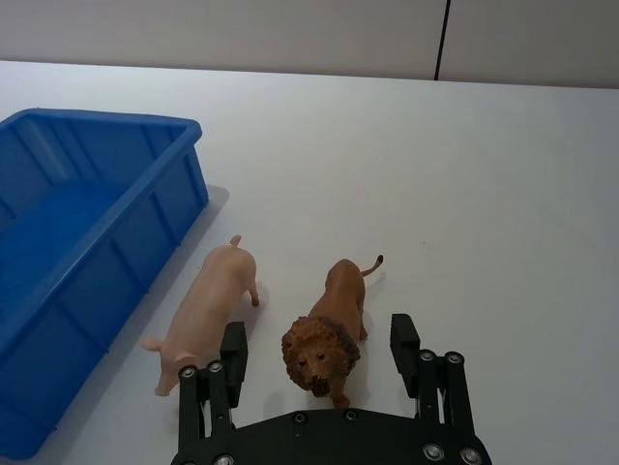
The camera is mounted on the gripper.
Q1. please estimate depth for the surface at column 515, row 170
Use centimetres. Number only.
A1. 35.2

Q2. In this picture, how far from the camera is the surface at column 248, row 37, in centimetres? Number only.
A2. 51.8

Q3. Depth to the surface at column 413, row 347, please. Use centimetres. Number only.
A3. 15.6

